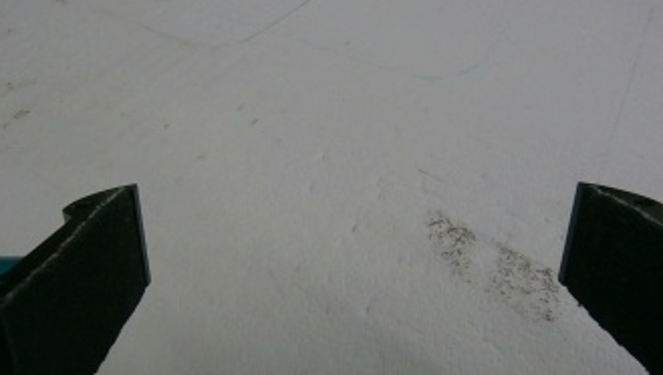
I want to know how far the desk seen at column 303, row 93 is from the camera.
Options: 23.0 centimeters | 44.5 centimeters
23.0 centimeters
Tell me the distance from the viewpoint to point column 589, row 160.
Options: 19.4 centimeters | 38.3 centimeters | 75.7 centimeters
19.4 centimeters
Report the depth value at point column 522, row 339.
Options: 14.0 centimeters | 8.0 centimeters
14.0 centimeters
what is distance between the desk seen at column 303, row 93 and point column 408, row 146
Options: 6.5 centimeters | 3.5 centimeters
6.5 centimeters
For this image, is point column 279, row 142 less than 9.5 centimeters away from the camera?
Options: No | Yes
No
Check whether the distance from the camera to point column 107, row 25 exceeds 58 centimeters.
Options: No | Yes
No
